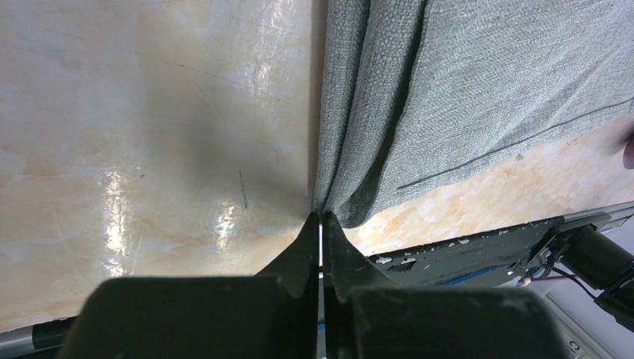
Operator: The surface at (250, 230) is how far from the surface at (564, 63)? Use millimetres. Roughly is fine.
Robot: 181 millimetres
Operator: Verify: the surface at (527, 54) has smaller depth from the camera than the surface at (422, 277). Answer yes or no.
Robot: yes
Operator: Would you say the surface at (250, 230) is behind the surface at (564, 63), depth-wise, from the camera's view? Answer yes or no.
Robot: no
